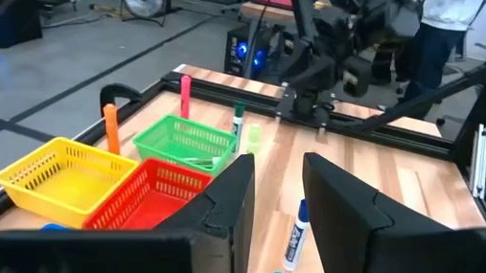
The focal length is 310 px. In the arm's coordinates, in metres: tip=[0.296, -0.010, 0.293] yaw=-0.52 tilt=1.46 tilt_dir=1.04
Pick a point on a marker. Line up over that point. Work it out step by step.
Marker: at (109, 108)
Where the gripper would land: below the picture
Gap right in the picture ≈ -0.219 m
Gap up in the picture ≈ 0.342 m
Picture right, in the arm's axes = (cos(yaw), sin(yaw)) = (cos(-0.52), sin(-0.52)) = (0.868, -0.497)
Picture up, in the arm's axes = (-sin(yaw), cos(yaw)) = (0.497, 0.868)
Move = gap right * picture right + gap up * picture up = -0.219 * (0.868, -0.497) + 0.342 * (0.497, 0.868) = (-0.020, 0.406) m
Goal = tip + move = (0.296, -0.010) + (-0.020, 0.406) = (0.276, 0.396) m
Length of the move = sqrt((-0.020)^2 + 0.406^2) = 0.406 m
Lined up before the move (within 0.02 m)? 0.406 >= 0.02, so no
